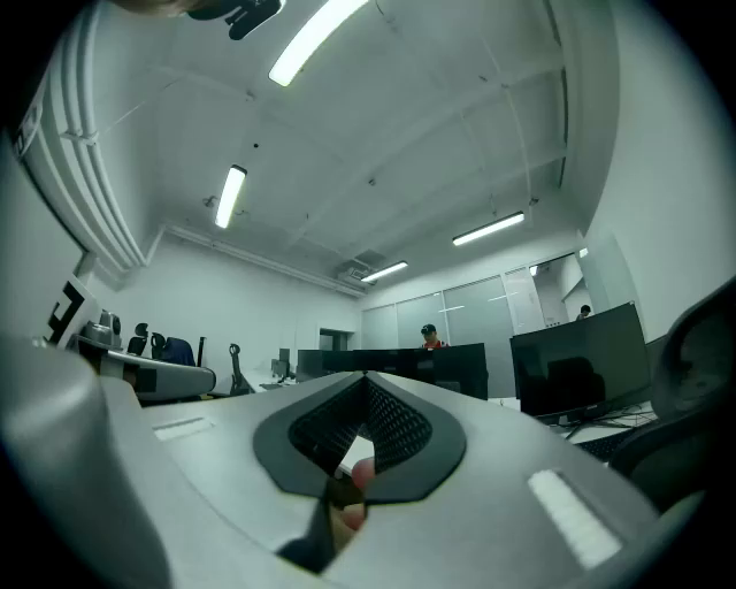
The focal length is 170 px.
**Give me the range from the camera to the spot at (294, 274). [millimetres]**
3501 mm

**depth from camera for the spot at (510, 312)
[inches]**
95.3 in

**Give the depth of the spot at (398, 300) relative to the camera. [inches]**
161.0 in

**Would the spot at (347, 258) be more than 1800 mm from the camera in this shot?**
yep

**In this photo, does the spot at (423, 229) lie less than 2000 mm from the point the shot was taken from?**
nope

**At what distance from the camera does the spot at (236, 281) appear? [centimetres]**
285.2 cm

